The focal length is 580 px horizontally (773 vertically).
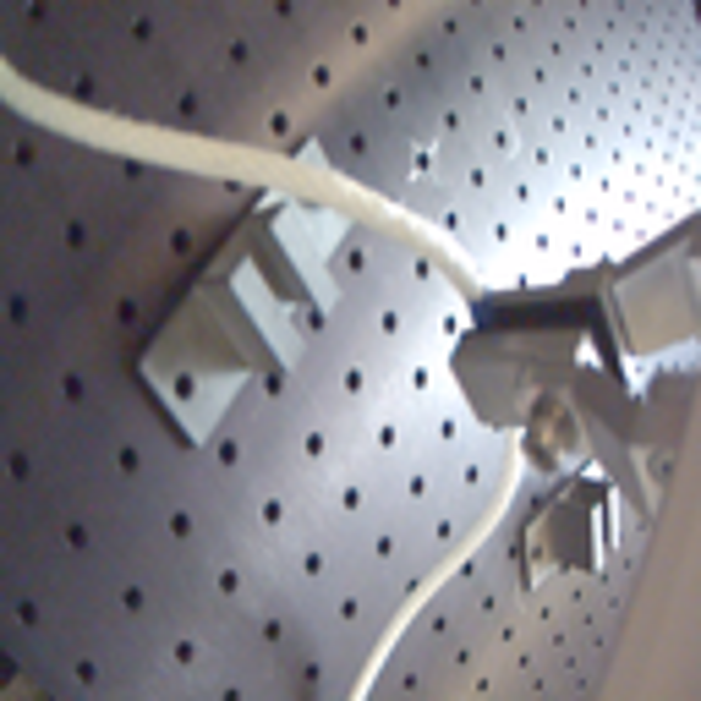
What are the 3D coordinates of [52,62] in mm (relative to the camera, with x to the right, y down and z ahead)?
(-95, -69, 155)

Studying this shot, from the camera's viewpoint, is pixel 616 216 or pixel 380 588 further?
pixel 616 216

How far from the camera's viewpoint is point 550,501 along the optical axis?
0.31 m

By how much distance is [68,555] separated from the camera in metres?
0.16

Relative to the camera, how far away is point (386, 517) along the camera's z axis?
0.24m

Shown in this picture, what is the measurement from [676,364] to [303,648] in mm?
349

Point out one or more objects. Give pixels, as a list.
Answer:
- cable [336, 205]

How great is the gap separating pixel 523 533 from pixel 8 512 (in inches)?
9.74

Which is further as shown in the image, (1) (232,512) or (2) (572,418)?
(1) (232,512)

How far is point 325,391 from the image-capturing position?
221mm

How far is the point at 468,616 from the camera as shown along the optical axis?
276 mm

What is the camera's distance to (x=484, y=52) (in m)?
0.27

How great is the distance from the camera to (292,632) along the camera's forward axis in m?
0.21

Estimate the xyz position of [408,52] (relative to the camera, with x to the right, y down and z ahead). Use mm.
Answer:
(23, -101, 241)

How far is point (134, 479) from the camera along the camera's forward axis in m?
0.18

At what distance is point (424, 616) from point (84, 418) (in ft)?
0.55

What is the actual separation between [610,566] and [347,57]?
30.6 cm

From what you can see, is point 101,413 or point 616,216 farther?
point 616,216
